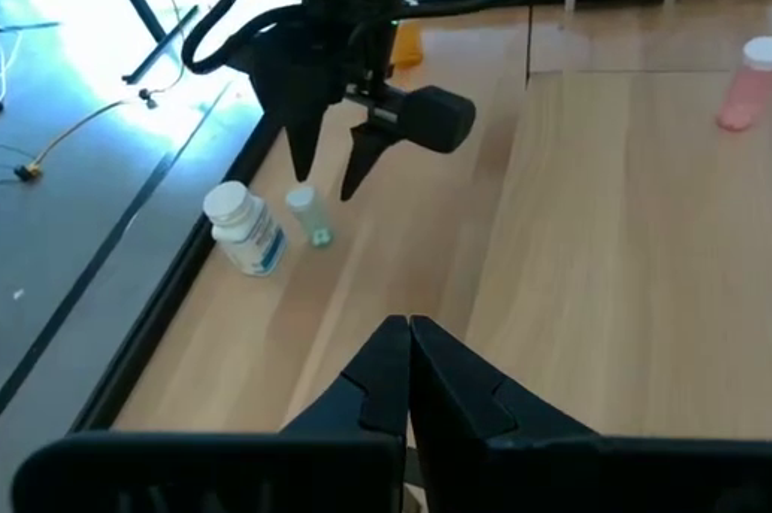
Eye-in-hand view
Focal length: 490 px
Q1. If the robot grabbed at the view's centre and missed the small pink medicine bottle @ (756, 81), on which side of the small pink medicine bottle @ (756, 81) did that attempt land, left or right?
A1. left

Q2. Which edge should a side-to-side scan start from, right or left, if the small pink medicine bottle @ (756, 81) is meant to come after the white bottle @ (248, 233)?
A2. left

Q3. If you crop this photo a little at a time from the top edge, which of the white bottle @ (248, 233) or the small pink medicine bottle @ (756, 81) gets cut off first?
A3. the small pink medicine bottle

